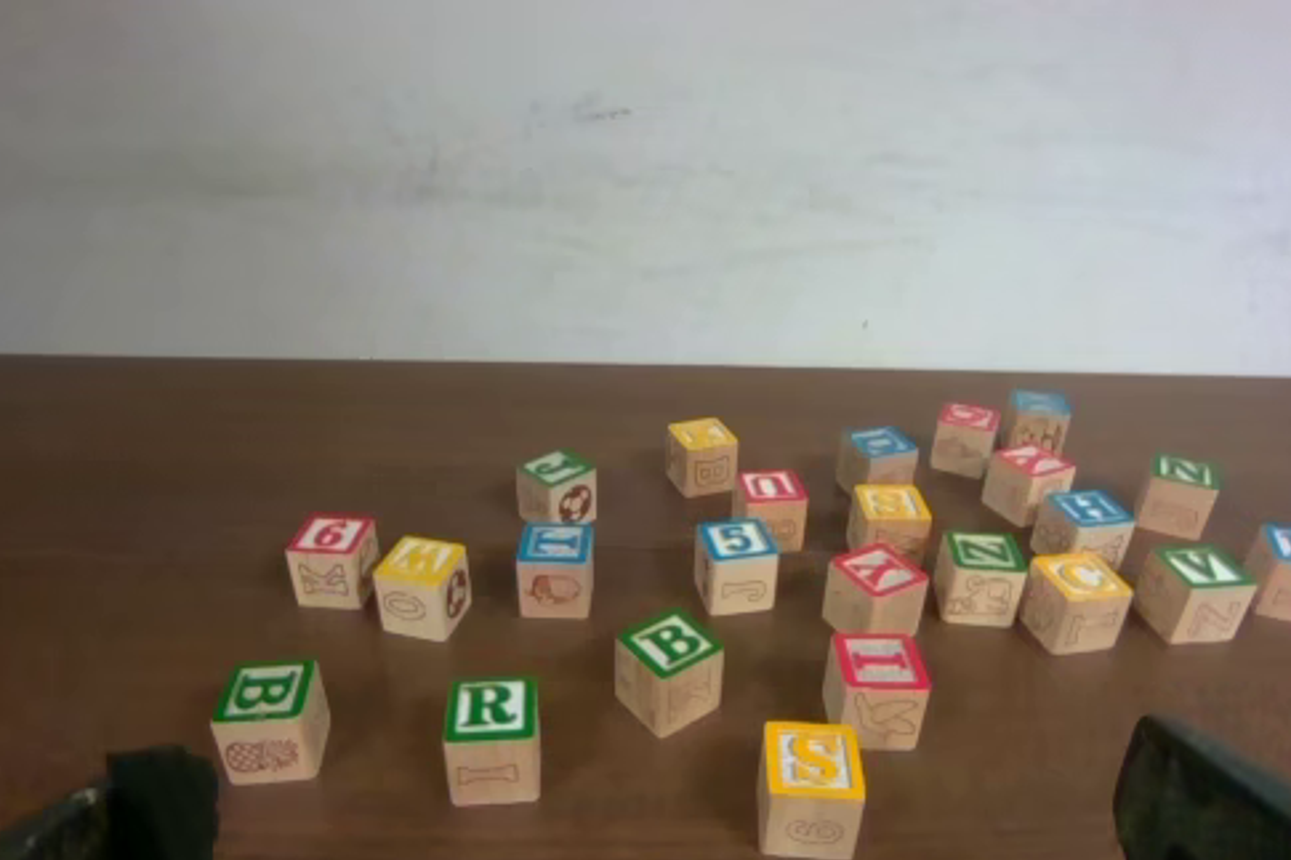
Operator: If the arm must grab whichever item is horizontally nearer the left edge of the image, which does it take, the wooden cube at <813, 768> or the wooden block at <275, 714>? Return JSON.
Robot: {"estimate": "the wooden block"}
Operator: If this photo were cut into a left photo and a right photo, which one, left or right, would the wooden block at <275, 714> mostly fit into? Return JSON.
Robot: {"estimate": "left"}
